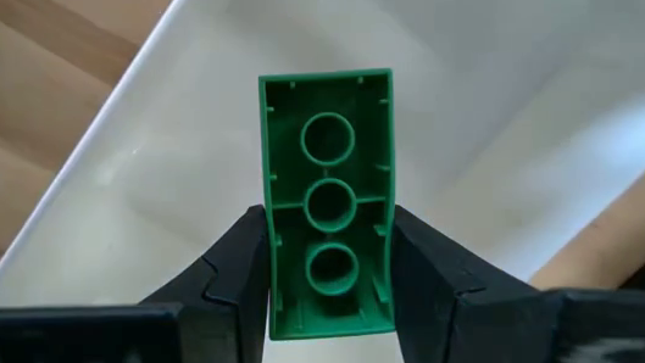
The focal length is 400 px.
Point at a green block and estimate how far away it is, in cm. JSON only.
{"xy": [328, 141], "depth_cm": 9.7}
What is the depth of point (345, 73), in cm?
9.1
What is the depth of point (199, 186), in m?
0.169
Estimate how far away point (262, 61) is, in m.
0.150
